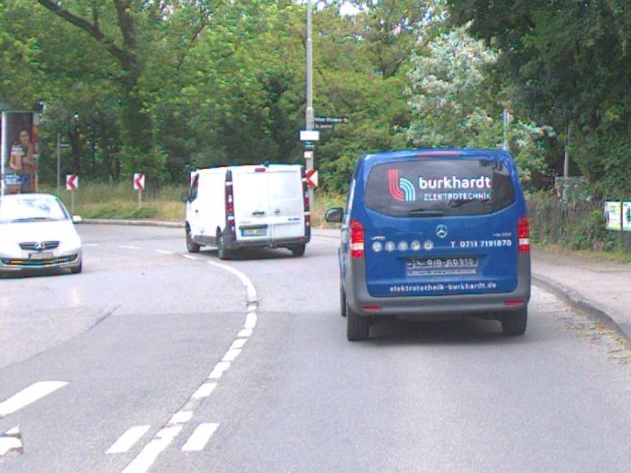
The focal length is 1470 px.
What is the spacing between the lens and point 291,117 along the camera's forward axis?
2200 inches

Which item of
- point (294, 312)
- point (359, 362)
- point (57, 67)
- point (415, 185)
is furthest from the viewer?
point (57, 67)

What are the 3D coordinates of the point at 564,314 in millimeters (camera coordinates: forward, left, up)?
(16675, -2841, -860)

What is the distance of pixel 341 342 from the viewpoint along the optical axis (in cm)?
1484

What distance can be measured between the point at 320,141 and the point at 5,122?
1234 cm

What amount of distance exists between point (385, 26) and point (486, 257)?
5159 cm

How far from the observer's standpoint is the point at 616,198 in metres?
26.9

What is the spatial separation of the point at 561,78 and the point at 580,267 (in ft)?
21.2

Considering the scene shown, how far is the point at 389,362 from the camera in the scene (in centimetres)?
1302

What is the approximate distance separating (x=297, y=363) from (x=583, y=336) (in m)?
3.11

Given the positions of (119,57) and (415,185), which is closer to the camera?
(415,185)

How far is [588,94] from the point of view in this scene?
27466mm

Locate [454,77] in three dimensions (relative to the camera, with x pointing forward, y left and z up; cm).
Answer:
(4770, -451, 494)

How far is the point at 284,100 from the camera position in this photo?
2091 inches

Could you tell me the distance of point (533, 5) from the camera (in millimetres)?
28490

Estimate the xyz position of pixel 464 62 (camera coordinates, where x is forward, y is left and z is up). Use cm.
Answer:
(4799, -486, 542)

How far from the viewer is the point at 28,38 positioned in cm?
5212

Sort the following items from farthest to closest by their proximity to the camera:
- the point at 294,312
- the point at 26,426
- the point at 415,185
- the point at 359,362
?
the point at 294,312 > the point at 415,185 > the point at 359,362 > the point at 26,426

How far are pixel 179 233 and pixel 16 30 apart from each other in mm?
13632

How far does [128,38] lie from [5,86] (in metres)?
4.60

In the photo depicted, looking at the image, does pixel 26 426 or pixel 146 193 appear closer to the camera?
pixel 26 426

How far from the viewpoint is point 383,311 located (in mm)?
14055
